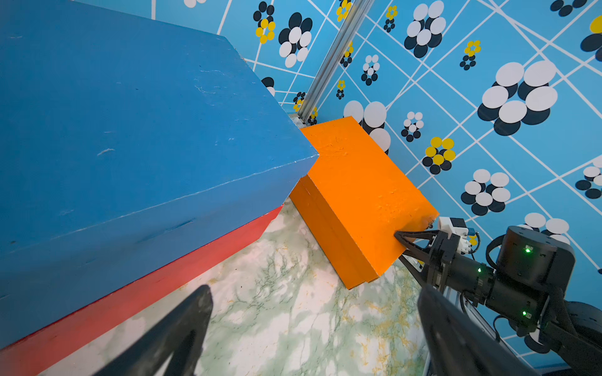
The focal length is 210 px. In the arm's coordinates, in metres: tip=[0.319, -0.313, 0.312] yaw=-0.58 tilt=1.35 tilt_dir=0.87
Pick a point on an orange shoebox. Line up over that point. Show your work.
Orange shoebox: pixel (356, 199)
Going straight down, the gripper lands at: (261, 333)
Gap right in the image ≈ 0.195 m
Gap up in the image ≈ 0.269 m
Image right, in the arm's axes = (cos(yaw), sin(yaw)) = (cos(-0.58), sin(-0.58)) = (0.836, -0.548)
Image up, in the arm's axes = (-sin(yaw), cos(yaw)) = (0.548, 0.836)
Move = gap right × image right + gap up × image up = 0.195 × (0.836, -0.548) + 0.269 × (0.548, 0.836) = (0.310, 0.118) m
New position = tip + move = (0.319, -0.313) + (0.310, 0.118) = (0.629, -0.195) m
Length of the move = √(0.310² + 0.118²) = 0.332 m
Already lined up (within 0.02 m)? 0.332 ≥ 0.02, so no
